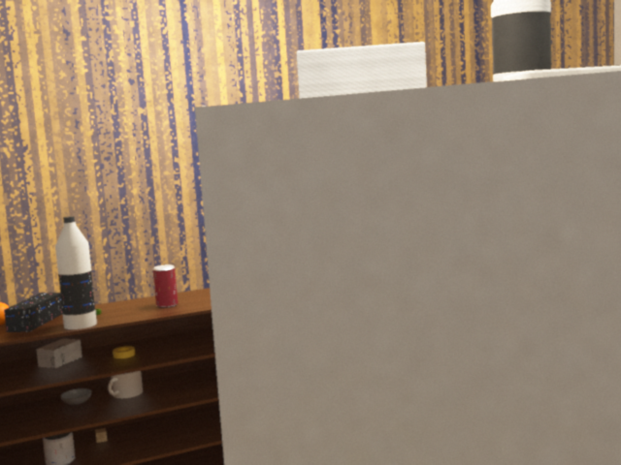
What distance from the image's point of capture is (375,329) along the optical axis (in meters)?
0.626

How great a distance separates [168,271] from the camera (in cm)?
228.8

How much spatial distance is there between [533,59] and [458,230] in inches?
8.61

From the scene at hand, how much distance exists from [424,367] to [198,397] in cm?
178.4

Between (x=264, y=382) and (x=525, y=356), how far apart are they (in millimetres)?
258

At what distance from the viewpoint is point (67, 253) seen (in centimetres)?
208.3

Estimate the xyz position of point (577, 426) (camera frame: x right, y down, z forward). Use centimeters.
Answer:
(19.4, 14.1, 53.9)

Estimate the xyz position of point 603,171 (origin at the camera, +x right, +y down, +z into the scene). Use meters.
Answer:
(0.198, -0.041, 0.503)

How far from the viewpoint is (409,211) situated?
59.1cm

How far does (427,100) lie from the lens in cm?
56.9

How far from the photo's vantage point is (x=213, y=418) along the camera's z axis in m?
2.485

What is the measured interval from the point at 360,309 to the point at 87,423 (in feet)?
5.637

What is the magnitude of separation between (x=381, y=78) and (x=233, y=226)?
0.642 feet

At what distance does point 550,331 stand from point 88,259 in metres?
1.774

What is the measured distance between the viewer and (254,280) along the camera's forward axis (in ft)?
2.278

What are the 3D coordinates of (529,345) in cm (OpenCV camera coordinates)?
(16.2, 8.4, 55.1)

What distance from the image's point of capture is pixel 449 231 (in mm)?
574

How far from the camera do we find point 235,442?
2.427 ft
